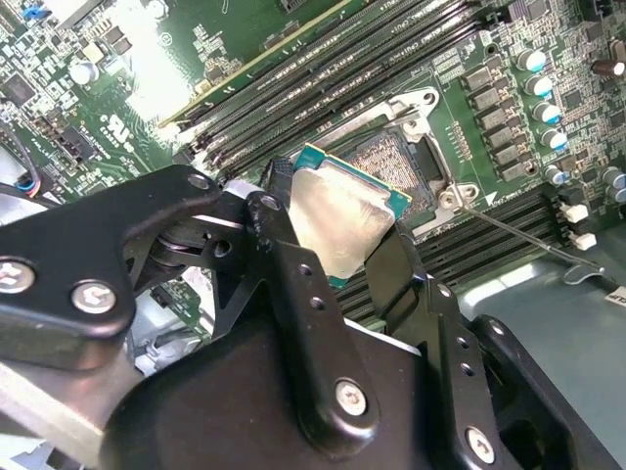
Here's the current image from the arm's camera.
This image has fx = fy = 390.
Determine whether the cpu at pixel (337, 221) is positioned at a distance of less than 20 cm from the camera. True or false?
True.

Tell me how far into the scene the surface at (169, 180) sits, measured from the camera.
Approx. 9.8 cm.

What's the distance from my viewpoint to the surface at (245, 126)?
Approx. 18.3 cm.

